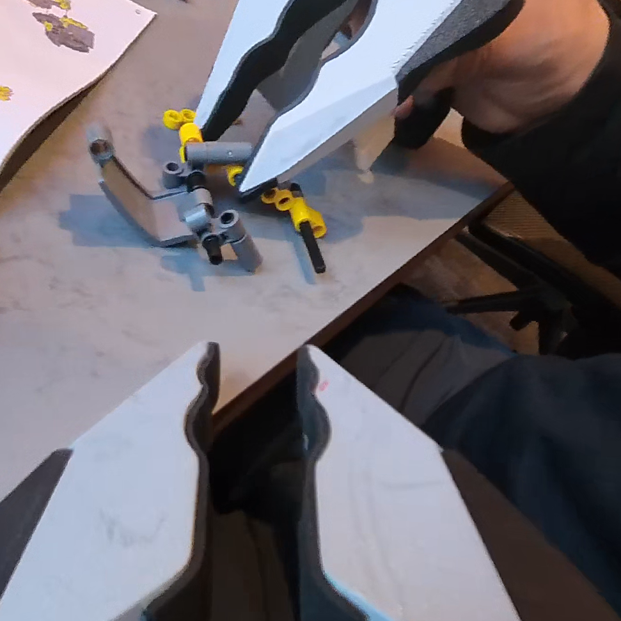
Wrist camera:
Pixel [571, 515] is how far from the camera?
7 inches

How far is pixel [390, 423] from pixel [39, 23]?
9 inches

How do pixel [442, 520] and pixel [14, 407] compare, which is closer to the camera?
pixel [442, 520]

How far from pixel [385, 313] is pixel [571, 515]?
8 inches

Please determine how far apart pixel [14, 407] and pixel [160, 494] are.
3 inches

